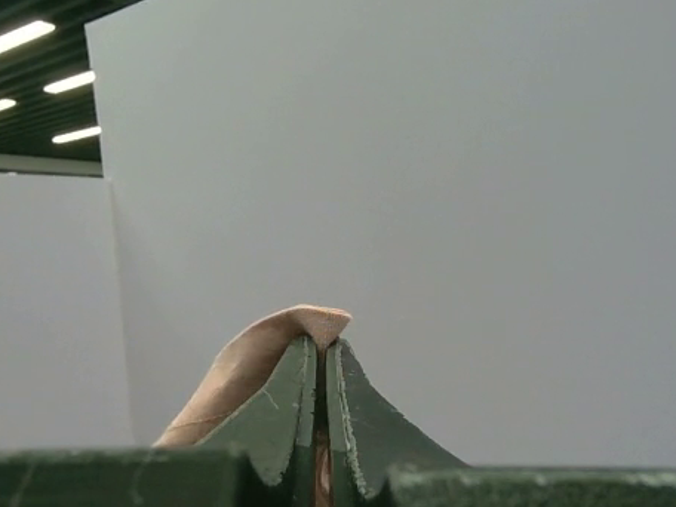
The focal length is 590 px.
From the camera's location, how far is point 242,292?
0.891 metres

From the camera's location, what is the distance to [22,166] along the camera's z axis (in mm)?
4210

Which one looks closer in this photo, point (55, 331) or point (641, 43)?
point (641, 43)

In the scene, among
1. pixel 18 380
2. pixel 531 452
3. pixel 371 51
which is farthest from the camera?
pixel 18 380

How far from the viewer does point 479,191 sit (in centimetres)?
68.6

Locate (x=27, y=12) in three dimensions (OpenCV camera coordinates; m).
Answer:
(-1.345, -1.042, 2.527)

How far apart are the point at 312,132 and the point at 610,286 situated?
42.0 cm

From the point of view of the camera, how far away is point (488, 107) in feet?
2.206

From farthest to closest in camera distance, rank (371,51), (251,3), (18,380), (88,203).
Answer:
(88,203) > (18,380) > (251,3) > (371,51)

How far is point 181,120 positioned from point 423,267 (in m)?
0.463

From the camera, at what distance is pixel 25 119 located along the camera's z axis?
3.604 m

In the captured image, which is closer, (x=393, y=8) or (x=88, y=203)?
(x=393, y=8)

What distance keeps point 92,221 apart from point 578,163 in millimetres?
794

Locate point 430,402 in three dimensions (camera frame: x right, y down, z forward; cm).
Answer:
(11.8, 19.1, 74.1)

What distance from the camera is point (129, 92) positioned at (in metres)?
0.985

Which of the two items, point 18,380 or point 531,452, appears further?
point 18,380

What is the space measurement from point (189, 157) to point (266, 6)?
0.255 meters

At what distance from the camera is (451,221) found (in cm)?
70.7

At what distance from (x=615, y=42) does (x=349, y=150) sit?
12.86 inches

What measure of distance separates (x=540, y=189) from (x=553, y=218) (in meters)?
0.036

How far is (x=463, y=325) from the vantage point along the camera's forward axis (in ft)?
2.329

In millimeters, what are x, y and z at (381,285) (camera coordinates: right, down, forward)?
(57, 42, 763)

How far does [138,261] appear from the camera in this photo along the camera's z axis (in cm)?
100.9
